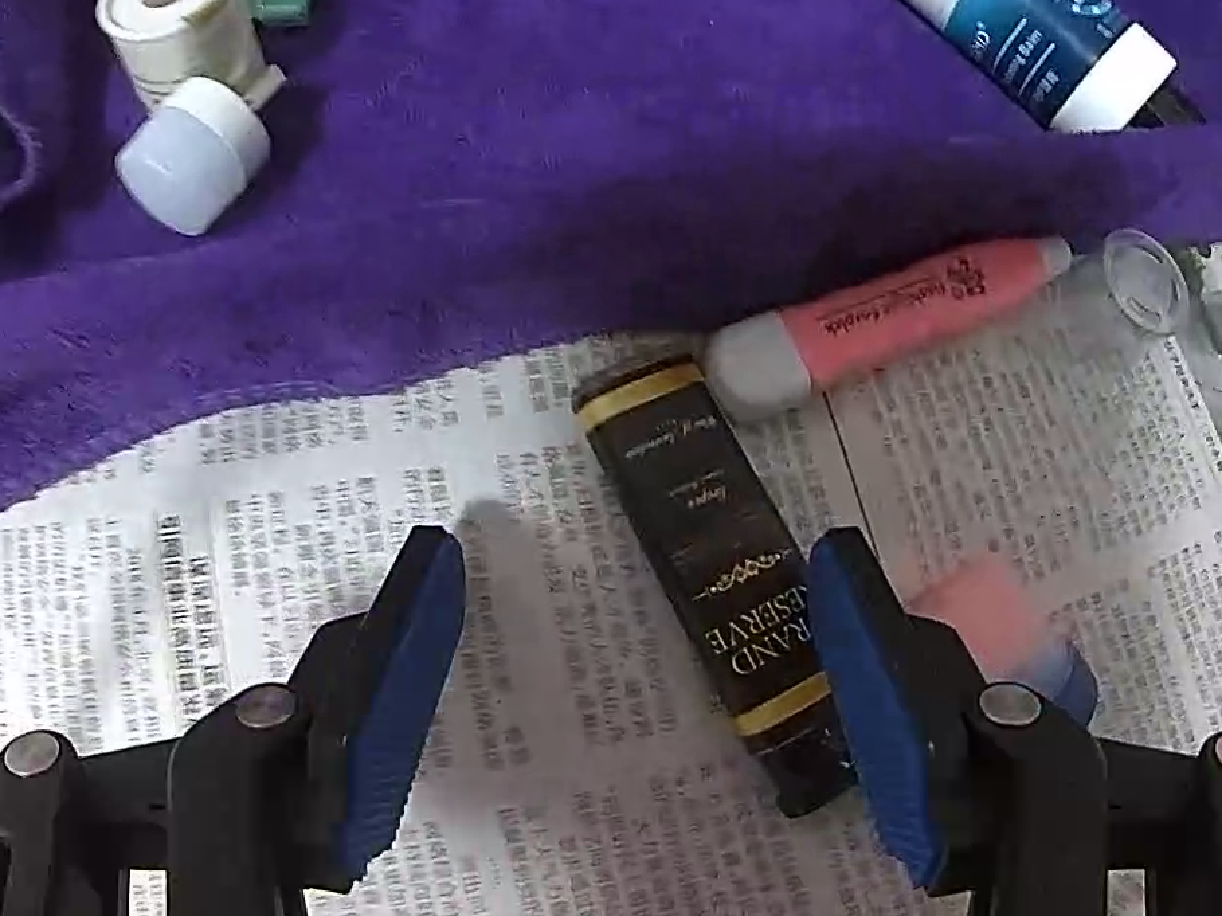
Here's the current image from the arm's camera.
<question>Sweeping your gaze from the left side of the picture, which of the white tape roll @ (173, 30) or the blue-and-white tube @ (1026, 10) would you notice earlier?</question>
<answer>the white tape roll</answer>
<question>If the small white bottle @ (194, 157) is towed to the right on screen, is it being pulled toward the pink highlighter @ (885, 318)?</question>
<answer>yes</answer>
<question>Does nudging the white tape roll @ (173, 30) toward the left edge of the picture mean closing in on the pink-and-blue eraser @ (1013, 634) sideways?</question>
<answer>no</answer>
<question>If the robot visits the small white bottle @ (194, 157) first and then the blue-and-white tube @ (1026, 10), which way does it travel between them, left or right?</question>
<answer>right</answer>
